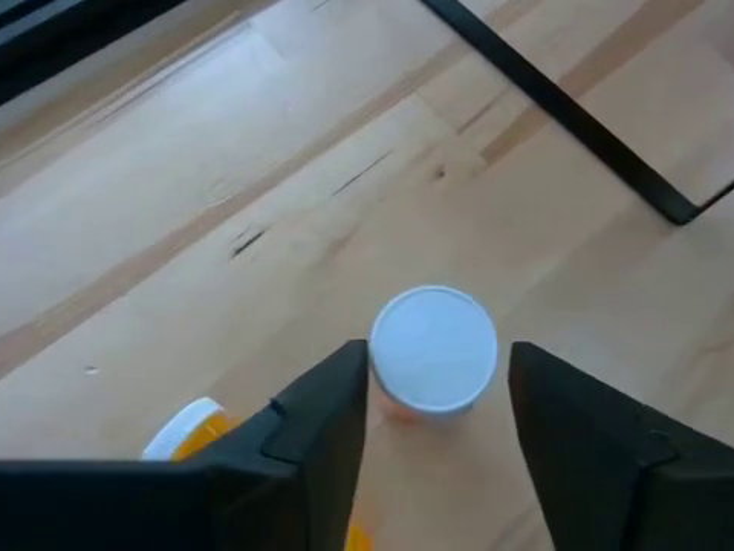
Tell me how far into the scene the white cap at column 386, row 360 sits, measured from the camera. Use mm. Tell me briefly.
96 mm, roughly.
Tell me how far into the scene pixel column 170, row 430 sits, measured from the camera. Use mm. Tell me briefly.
137 mm, roughly.
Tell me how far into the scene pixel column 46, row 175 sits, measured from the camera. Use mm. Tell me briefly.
184 mm, roughly.
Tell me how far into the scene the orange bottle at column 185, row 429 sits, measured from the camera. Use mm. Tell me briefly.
136 mm, roughly.
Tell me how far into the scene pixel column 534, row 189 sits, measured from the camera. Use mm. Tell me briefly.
174 mm, roughly.
